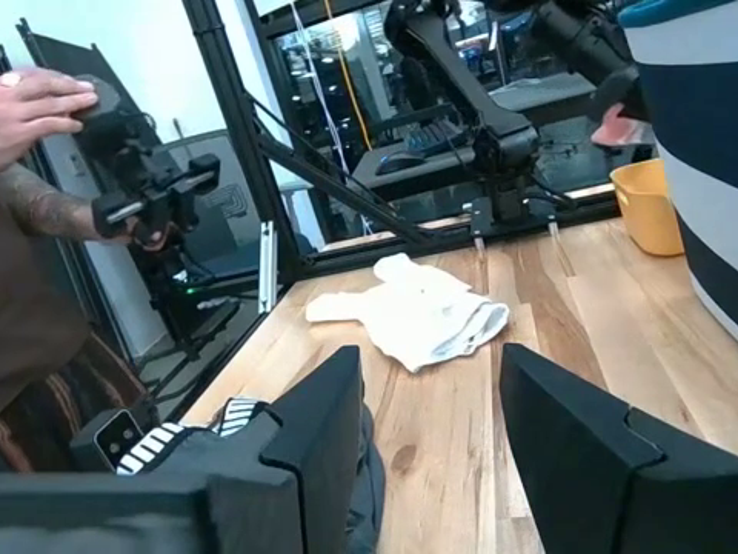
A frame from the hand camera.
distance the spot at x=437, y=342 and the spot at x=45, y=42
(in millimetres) 2802
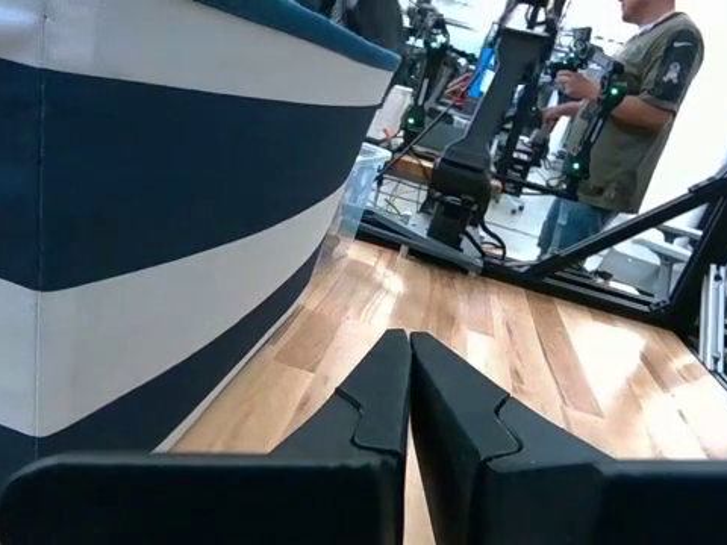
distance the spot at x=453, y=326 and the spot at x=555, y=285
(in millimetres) 285
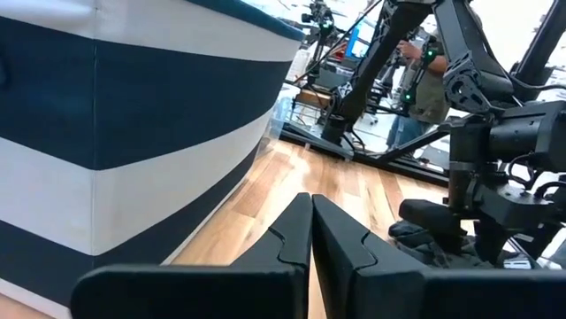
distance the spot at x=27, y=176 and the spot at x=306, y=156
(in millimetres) 600
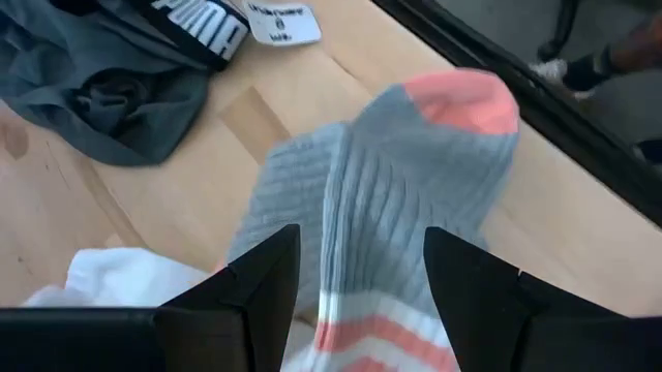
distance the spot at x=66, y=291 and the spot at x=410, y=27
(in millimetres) 270
